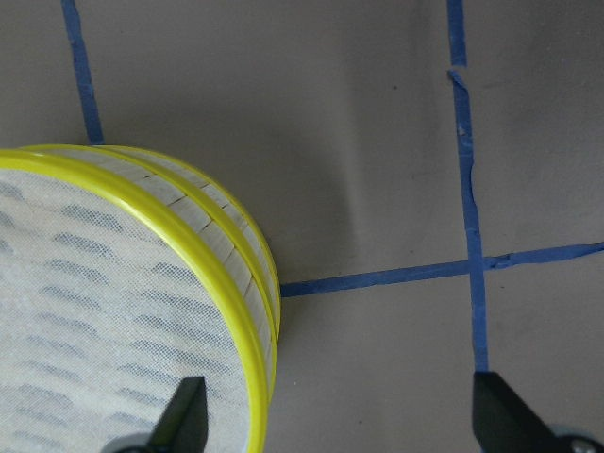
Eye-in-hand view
What's the depth of the point at (465, 373) in this frame in cm?
32.0cm.
Which is farther out, the point at (324, 66) or the point at (58, 369)?
The point at (324, 66).
Say how far the point at (465, 373) is from the point at (324, 66). Use cm.
23.7cm.
So how far away from us is the point at (275, 237) in this picture in cm?
30.1cm.
Is distance camera to the point at (241, 226) smaller than 20cm? Yes or no?
No.
Give the depth of the point at (58, 48) relative to the camera. Use cm.
27.9cm.
Estimate depth: the point at (18, 46). Use cm.
27.9cm.
